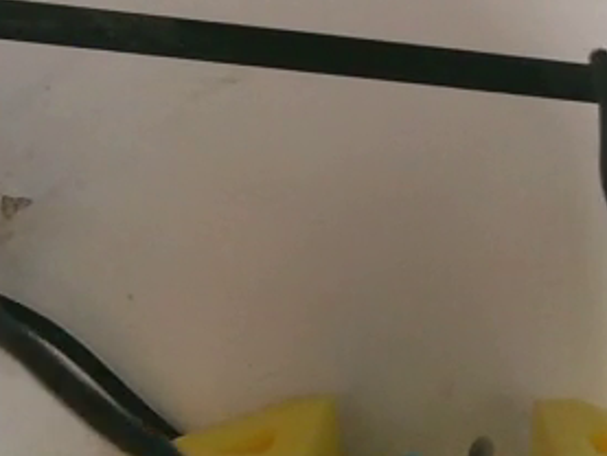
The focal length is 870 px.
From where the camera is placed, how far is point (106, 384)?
9.7 centimetres

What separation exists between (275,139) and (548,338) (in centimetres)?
3.7

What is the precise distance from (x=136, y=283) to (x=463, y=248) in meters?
0.034

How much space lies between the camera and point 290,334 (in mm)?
95

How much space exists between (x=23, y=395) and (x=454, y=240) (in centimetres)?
4.8

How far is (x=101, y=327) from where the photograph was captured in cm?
9.5

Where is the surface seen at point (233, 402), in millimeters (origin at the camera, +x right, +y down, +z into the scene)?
(-7, 18, 97)

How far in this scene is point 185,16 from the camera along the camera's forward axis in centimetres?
8.6

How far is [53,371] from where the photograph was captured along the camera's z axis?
0.096 meters

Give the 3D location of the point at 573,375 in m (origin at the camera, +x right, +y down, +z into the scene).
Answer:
(0.030, 0.016, 0.095)

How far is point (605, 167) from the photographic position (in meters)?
0.089

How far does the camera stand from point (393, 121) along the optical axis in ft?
0.289

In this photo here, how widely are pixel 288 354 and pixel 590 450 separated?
3.3cm

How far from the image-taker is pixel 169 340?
0.095m

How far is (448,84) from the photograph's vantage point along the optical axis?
8.7 centimetres

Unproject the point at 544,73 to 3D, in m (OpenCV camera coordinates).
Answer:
(0.025, -0.016, 0.086)

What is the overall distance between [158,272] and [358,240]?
2.1 centimetres

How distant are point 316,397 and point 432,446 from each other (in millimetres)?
15
